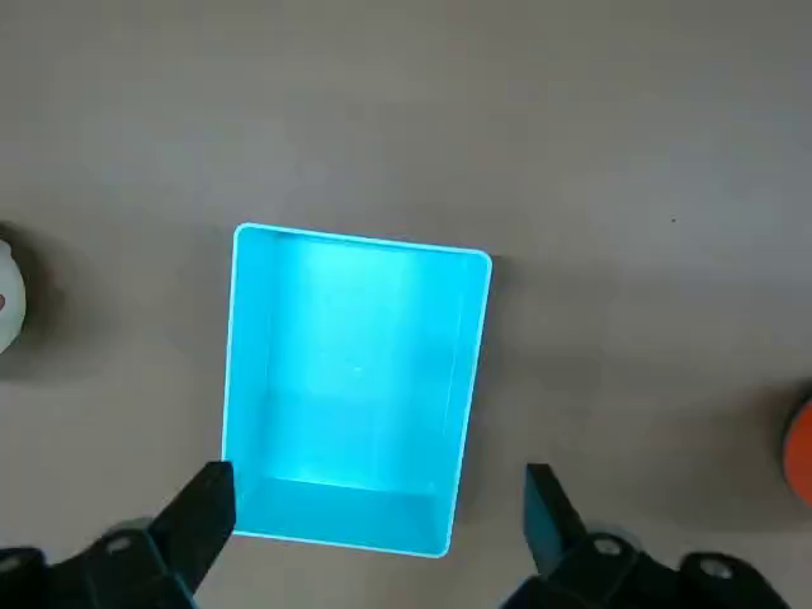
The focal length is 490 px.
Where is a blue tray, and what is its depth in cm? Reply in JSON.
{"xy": [355, 379], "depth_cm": 57.9}
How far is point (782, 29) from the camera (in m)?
0.508
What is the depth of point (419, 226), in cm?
54.8
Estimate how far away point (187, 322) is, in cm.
57.1
